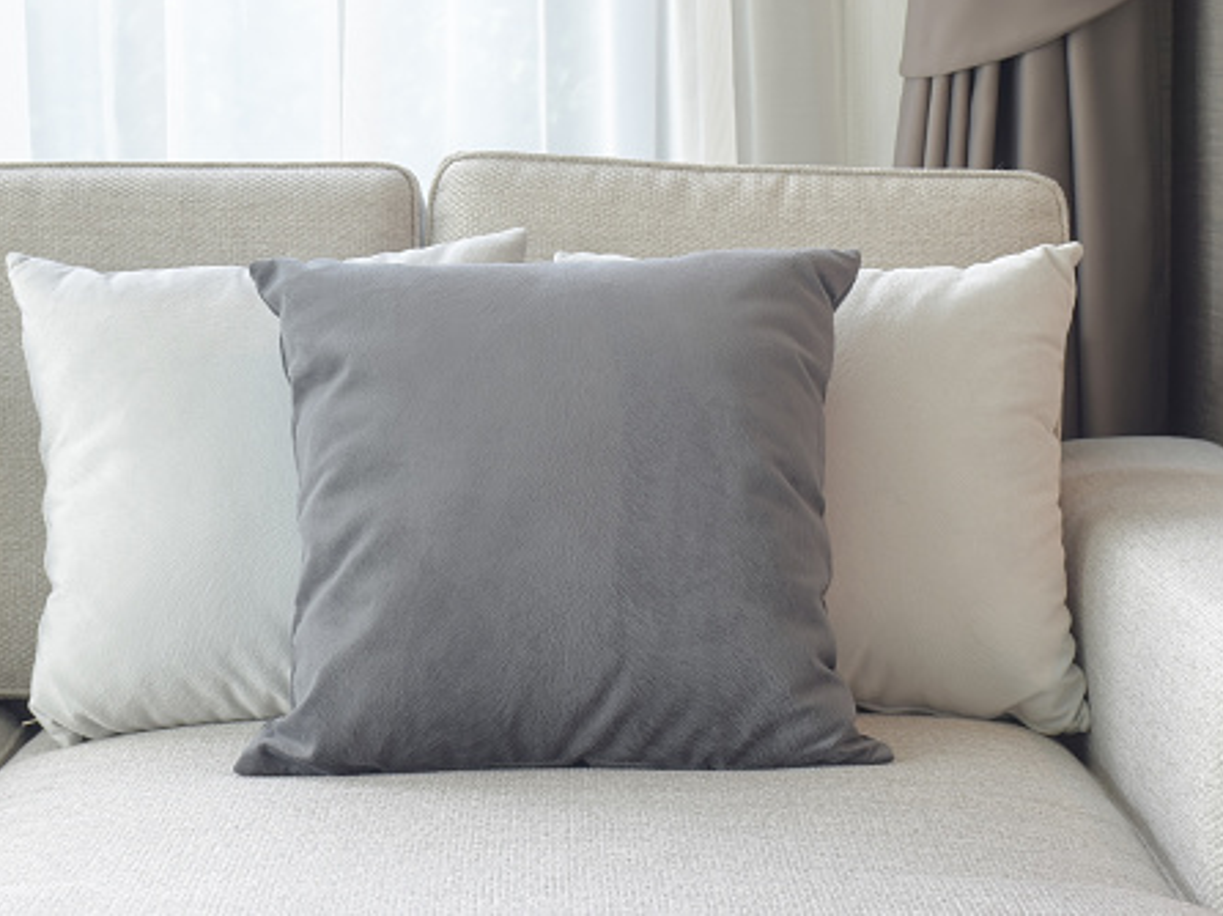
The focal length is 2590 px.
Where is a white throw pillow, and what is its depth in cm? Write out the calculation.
Location: (952, 492)
Edge pixels: (947, 267), (958, 711)
Apparent size = √((958 − 947)² + (711 − 267)²) = 444 px
Real size ≈ 38.3 cm
Depth = focal length × real size / apparent size = 2590 × 38.3 / 444 = 223.4 cm
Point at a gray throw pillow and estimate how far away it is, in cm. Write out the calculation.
Location: (560, 514)
Edge pixels: (303, 530), (818, 503)
Apparent size = √((818 − 303)² + (530 − 503)²) = 516 px
Real size ≈ 40.8 cm
Depth = focal length × real size / apparent size = 2590 × 40.8 / 516 = 204.8 cm
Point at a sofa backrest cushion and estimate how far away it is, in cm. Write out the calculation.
Location: (747, 209)
Edge pixels: (434, 198), (1065, 220)
Apparent size = √((1065 − 434)² + (220 − 198)²) = 631 px
Real size ≈ 60.0 cm
Depth = focal length × real size / apparent size = 2590 × 60.0 / 631 = 246.3 cm
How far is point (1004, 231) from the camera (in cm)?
247.0
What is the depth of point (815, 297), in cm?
216.2
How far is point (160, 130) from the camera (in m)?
3.210
